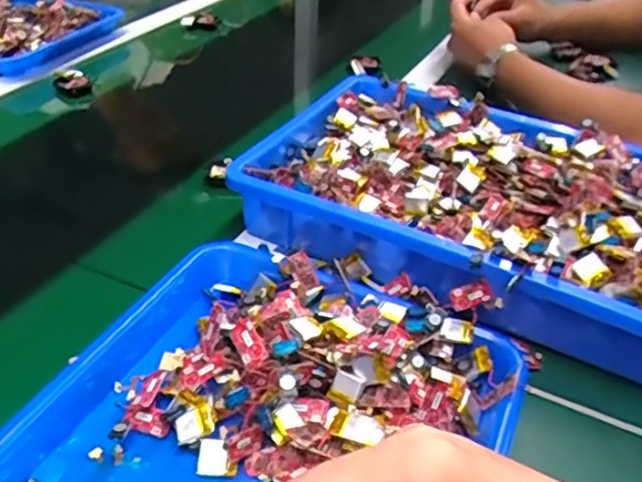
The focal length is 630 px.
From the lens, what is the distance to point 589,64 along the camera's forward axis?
2.842 feet

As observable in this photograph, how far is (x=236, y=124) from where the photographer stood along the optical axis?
2.271m

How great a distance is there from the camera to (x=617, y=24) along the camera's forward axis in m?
0.898

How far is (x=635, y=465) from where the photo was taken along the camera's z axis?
396mm

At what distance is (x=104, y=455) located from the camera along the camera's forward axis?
0.355 m

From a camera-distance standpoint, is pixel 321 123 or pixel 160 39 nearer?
pixel 321 123

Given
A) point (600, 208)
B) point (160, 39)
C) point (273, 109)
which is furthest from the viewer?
point (273, 109)

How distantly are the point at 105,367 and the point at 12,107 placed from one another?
0.494m

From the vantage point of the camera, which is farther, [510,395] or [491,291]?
[491,291]

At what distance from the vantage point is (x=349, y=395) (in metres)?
0.372

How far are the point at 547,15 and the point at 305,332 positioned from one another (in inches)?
27.17

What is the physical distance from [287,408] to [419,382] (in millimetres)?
83

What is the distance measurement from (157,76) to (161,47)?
0.461 metres

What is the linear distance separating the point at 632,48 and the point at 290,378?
82.5 centimetres

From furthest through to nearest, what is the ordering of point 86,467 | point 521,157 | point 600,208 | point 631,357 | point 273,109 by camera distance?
point 273,109, point 521,157, point 600,208, point 631,357, point 86,467

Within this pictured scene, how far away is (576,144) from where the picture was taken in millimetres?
569

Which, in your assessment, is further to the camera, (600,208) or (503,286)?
(600,208)

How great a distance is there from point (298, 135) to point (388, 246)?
18.1 centimetres

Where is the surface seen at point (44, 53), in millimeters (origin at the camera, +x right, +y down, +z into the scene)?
(-349, -237, 786)

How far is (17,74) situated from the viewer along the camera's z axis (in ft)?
2.505

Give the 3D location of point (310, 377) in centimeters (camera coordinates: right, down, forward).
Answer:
(-0.6, 8.0, 36.8)

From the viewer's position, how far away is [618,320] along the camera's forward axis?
0.397 meters

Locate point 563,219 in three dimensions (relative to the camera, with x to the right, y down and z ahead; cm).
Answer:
(18.9, -1.7, 49.7)
